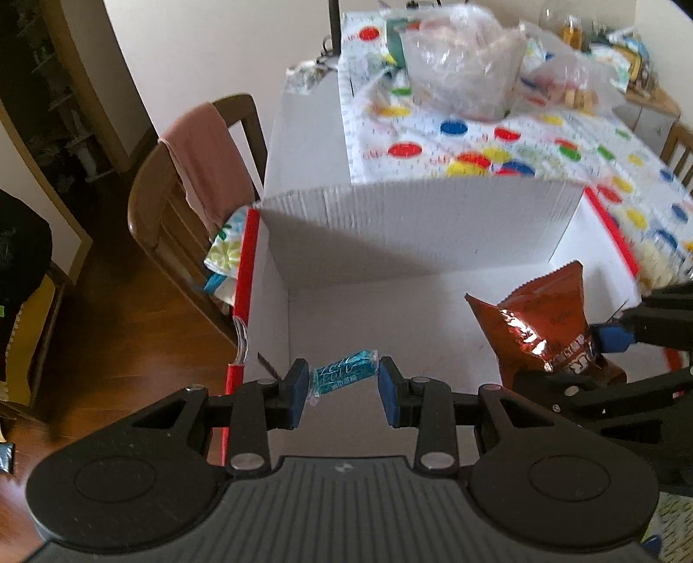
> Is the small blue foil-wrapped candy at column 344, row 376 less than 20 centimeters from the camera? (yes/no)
yes
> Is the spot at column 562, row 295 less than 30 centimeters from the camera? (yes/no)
yes
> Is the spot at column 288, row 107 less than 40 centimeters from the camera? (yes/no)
no
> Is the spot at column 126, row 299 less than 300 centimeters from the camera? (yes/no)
yes
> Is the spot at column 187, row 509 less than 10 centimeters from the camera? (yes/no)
yes
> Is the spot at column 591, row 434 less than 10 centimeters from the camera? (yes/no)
yes
